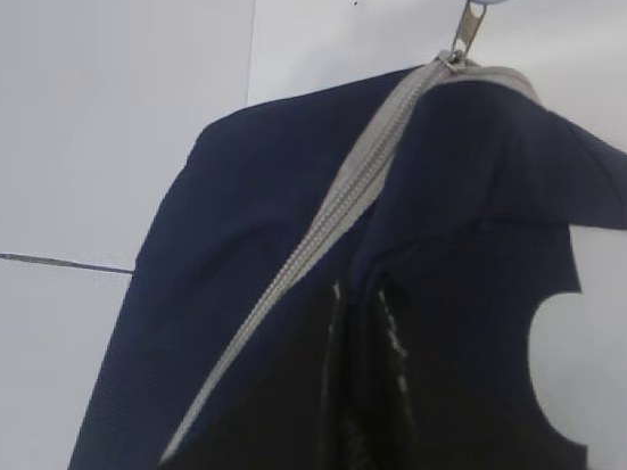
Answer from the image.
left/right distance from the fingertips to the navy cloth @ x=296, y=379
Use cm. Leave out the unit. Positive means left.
+1.0

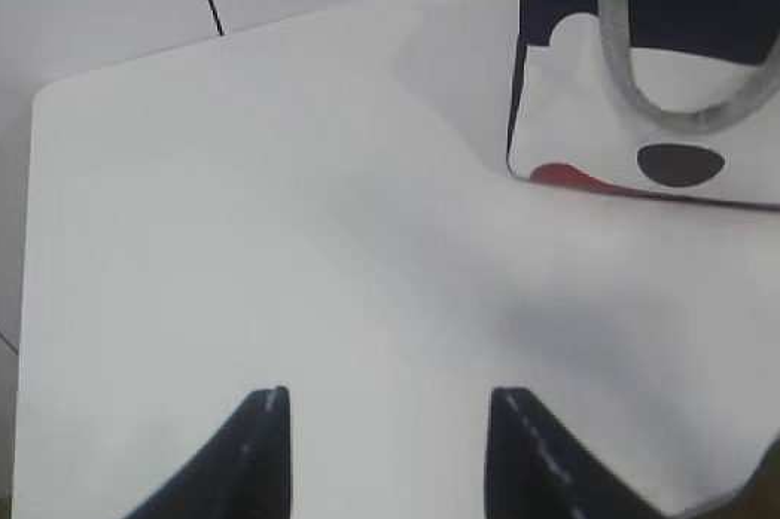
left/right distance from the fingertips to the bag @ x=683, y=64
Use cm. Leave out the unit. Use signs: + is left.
-18.1

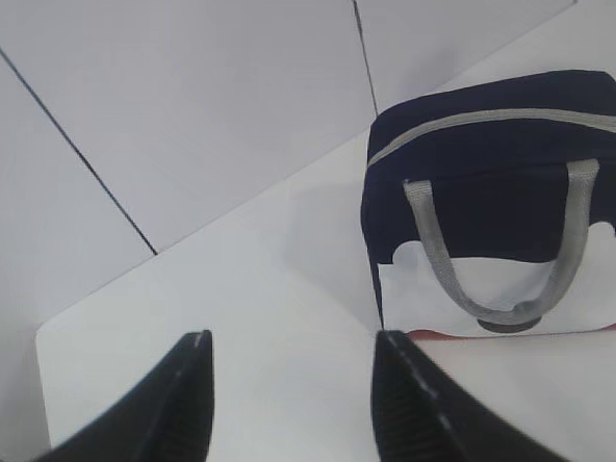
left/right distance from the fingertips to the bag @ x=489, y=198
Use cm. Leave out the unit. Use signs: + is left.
-15.0

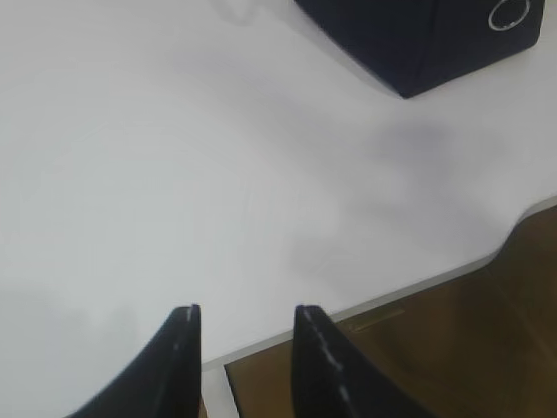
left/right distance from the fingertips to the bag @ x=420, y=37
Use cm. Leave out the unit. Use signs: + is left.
-13.9

